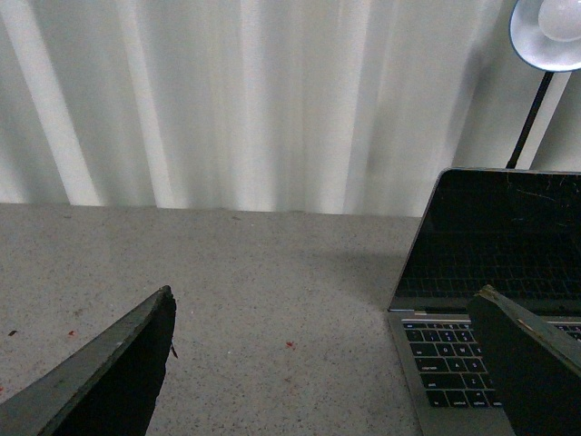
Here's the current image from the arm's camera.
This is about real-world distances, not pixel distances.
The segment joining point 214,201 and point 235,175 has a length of 69 millimeters.
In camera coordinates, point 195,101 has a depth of 542 millimeters.
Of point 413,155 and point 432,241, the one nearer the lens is point 432,241.
